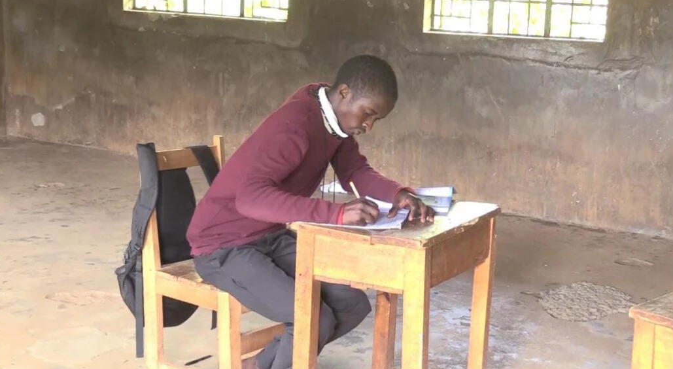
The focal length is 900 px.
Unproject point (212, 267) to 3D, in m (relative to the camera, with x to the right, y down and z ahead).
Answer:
(-0.38, 0.25, 2.76)

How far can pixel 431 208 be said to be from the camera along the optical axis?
2615mm

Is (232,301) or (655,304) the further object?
(232,301)

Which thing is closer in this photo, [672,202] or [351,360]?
[351,360]

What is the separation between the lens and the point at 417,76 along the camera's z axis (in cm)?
639

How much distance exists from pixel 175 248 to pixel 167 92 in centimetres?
486

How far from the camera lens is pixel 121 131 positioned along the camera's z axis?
798 cm

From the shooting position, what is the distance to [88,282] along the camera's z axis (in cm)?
428

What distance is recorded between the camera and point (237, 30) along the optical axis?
7.20 metres

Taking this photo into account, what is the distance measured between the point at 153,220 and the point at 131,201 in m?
3.36

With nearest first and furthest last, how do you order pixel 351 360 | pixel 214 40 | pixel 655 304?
1. pixel 655 304
2. pixel 351 360
3. pixel 214 40

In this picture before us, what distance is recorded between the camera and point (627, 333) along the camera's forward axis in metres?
3.87

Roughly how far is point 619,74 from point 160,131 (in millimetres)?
3901

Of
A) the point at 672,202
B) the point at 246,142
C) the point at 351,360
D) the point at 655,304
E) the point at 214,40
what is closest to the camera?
the point at 655,304

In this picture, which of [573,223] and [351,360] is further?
[573,223]

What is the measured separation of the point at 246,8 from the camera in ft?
24.0

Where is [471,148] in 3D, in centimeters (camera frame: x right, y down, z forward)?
(93, -25, 626)

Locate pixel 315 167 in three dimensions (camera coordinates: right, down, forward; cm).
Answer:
(-6, -5, 280)

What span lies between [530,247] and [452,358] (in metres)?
1.90

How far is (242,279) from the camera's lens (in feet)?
8.78

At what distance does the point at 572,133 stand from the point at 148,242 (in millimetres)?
3714

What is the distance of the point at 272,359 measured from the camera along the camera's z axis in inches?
109

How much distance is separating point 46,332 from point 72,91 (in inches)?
196
